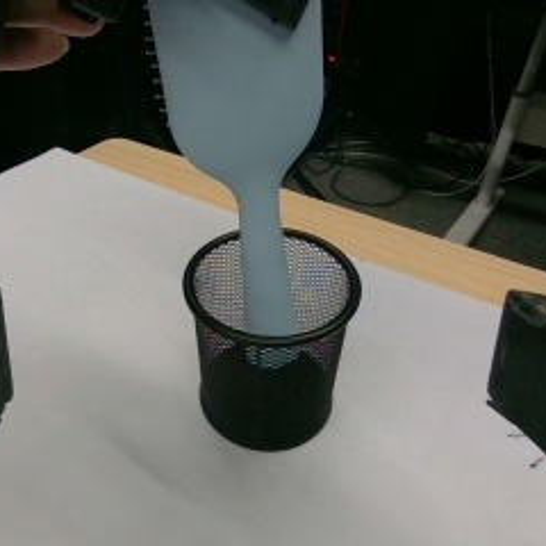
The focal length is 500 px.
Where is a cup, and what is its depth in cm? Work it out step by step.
Location: (267, 371)
Endpoints: (199, 343), (342, 337)
Size in pixels = sqrt((342 - 199)^2 + (343 - 337)^2) = 143 px
Physical size: about 7.1 cm
Depth = focal length * physical size / size in pixels = 500 * 7.1 / 143 = 24.8 cm
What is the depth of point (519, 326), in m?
0.078
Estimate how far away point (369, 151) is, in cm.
197.3
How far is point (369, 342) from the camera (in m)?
0.346
